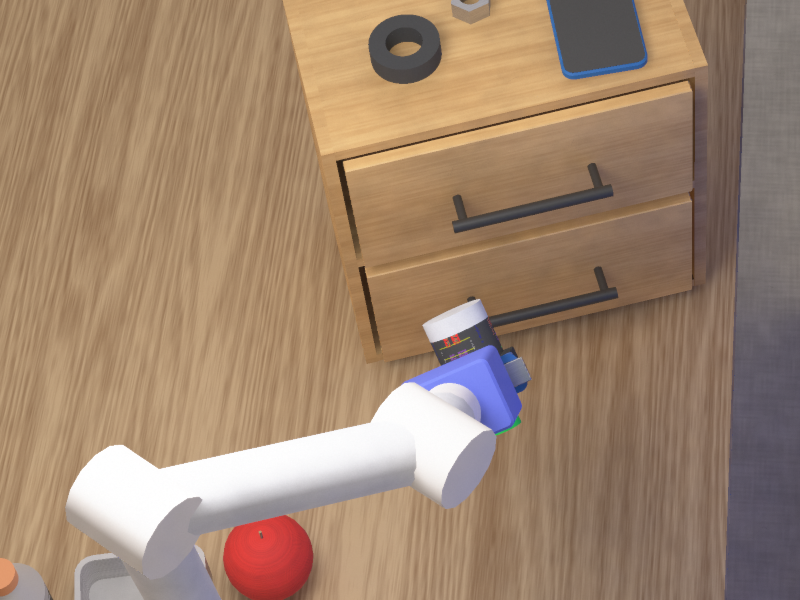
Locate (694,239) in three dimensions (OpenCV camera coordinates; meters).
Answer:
(0.272, -0.056, 2.115)

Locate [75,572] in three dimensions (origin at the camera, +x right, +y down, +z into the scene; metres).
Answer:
(-0.288, 0.242, 2.030)

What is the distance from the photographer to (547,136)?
1.924 metres

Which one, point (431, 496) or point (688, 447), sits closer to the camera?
point (431, 496)

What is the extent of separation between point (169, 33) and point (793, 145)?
3.231 ft

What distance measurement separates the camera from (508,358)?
175.0cm

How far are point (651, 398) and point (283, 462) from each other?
0.671 meters

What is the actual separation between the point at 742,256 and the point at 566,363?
860mm

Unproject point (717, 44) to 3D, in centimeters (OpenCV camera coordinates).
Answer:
(32.5, -26.2, 234.0)

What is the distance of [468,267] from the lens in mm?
2054

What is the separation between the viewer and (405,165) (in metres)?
1.915

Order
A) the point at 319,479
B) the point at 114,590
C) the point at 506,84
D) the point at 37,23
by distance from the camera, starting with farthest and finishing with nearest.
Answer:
the point at 37,23, the point at 114,590, the point at 506,84, the point at 319,479

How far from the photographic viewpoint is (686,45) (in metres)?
1.924

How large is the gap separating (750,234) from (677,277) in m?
0.852

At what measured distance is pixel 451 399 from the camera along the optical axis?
5.342 feet

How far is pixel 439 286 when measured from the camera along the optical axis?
2.069m

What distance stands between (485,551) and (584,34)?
1.542ft

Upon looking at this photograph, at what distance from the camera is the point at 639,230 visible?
206.4 centimetres

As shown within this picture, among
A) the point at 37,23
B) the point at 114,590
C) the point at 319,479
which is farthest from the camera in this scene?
the point at 37,23

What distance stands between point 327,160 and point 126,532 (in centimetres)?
52.6

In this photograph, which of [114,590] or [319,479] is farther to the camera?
[114,590]

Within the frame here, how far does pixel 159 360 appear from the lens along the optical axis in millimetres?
2195

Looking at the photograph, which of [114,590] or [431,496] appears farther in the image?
[114,590]
